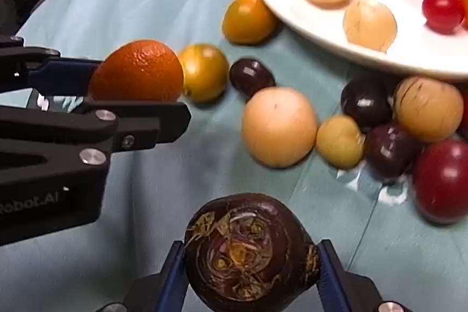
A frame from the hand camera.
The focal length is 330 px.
1. Listing the dark brown mangosteen and the orange at (139, 71) by position from left to right, someone accidentally reversed the order. Which ended up first, the orange at (139, 71) or the dark brown mangosteen?
the dark brown mangosteen
2. Which is horizontally closer to the right edge of the image, the orange at (139, 71) or the dark brown mangosteen?
the dark brown mangosteen
